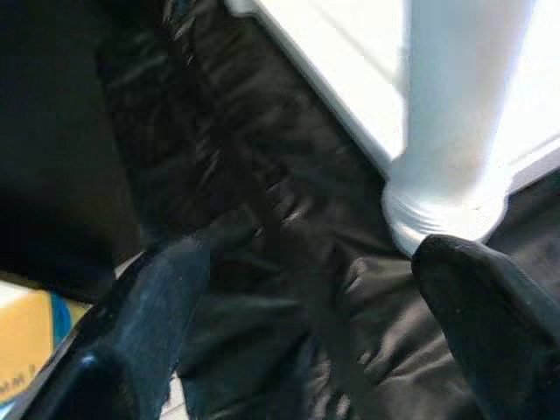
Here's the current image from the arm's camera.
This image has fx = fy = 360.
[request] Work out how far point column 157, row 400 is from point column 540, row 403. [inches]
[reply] 2.7 in
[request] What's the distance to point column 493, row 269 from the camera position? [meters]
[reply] 0.073 m
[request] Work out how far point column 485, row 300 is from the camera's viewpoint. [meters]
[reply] 0.073 m
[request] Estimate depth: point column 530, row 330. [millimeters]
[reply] 62 mm
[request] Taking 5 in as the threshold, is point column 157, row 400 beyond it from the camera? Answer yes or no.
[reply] No
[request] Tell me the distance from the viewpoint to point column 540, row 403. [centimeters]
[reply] 6.0 cm
